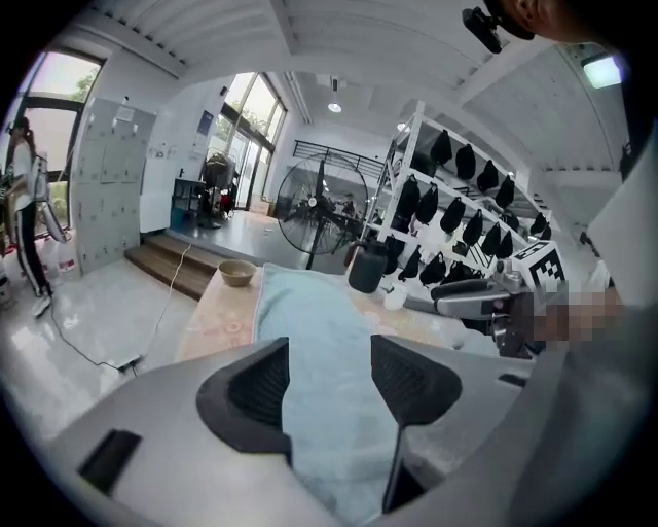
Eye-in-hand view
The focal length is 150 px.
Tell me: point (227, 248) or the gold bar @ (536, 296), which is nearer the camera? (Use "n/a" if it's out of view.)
n/a

